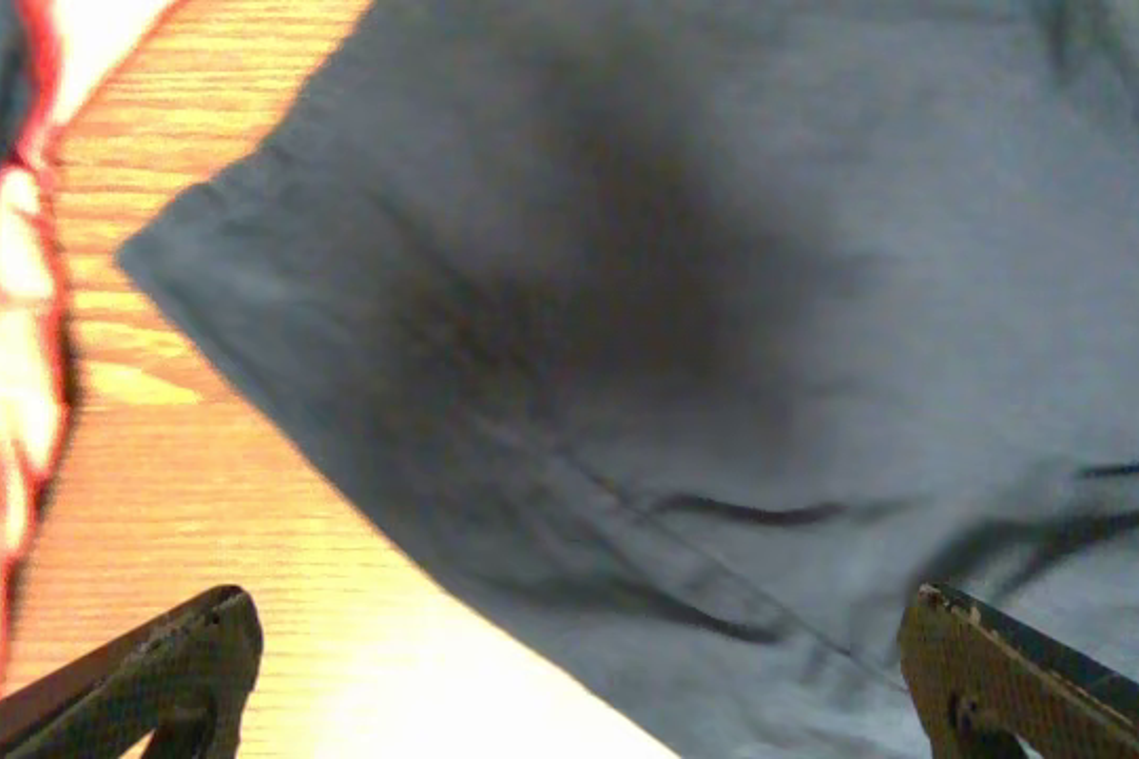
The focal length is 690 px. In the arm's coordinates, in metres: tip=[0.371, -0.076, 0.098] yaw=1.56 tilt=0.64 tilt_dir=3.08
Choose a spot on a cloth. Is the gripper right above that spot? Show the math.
Cloth: pixel (11, 60)
Where the gripper would land: (567, 565)
Error right in the picture ≈ -0.160 m
Error up in the picture ≈ 0.140 m
Picture right, in the arm's axes = (cos(yaw), sin(yaw)) = (cos(1.56), sin(1.56)) = (0.011, 1.000)
Picture up, in the arm's axes = (-sin(yaw), cos(yaw)) = (-1.000, 0.011)
Move = error right × picture right + error up × picture up = -0.160 × (0.011, 1.000) + 0.140 × (-1.000, 0.011) = (-0.142, -0.158) m
Goal = tip + move = (0.371, -0.076) + (-0.142, -0.158) = (0.229, -0.234) m
Length of the move = √((-0.142)² + (-0.158)²) = 0.212 m
Lined up (within 0.02 m)? 0.212 ≥ 0.02, so no
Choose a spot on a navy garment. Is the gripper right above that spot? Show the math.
Navy garment: pixel (728, 298)
Where the gripper would land: (567, 565)
Error right in the picture ≈ 0.049 m
Error up in the picture ≈ 0.081 m
Picture right, in the arm's axes = (cos(yaw), sin(yaw)) = (cos(1.56), sin(1.56)) = (0.011, 1.000)
Picture up, in the arm's axes = (-sin(yaw), cos(yaw)) = (-1.000, 0.011)
Move = error right × picture right + error up × picture up = 0.049 × (0.011, 1.000) + 0.081 × (-1.000, 0.011) = (-0.080, 0.050) m
Goal = tip + move = (0.371, -0.076) + (-0.080, 0.050) = (0.291, -0.026) m
Length of the move = √((-0.080)² + 0.050²) = 0.094 m
Lined up (within 0.02 m)? 0.094 ≥ 0.02, so no
